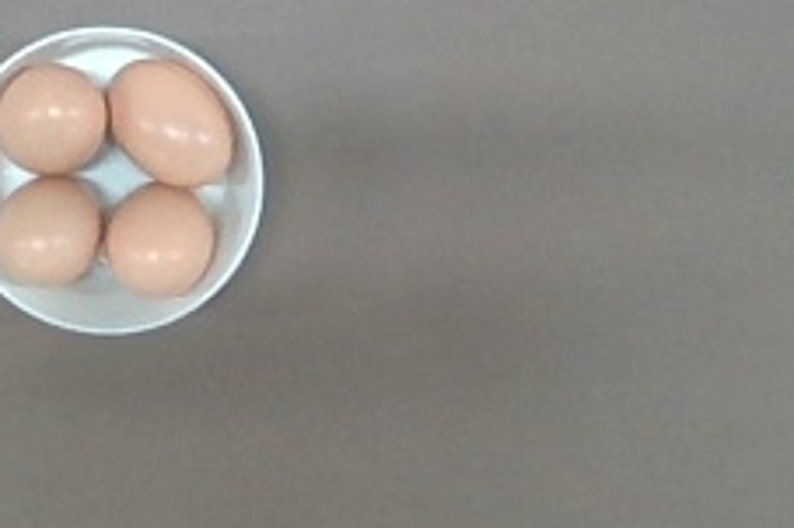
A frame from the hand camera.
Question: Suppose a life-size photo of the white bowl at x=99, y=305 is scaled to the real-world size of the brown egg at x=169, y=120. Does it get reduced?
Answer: Yes

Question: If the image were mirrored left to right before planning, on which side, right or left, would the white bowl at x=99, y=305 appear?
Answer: Right

